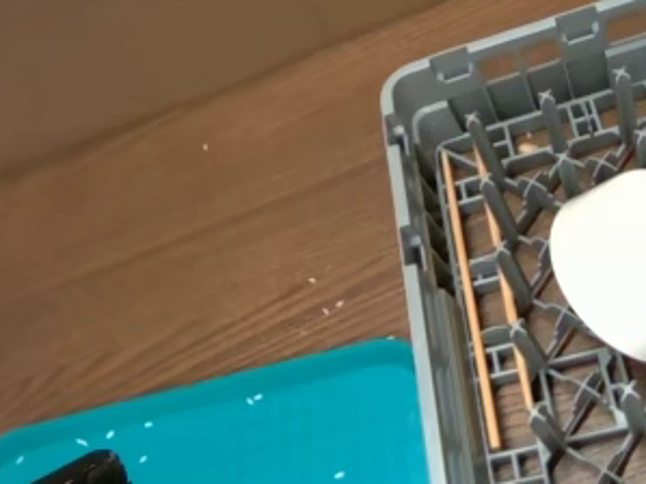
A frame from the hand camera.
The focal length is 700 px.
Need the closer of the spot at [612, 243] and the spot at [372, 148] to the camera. It looks like the spot at [612, 243] is nearer.
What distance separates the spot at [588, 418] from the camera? Looks like 43.3 centimetres.
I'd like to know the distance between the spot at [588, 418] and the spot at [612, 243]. Best guess: 13.2 centimetres.
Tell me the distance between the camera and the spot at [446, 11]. It's roughly 66.9 centimetres from the lens.
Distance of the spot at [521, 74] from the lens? That's 51.1 centimetres.
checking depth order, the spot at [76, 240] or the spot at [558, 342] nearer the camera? It's the spot at [558, 342].
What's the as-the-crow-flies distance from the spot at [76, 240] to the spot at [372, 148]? About 31.3 centimetres apart.
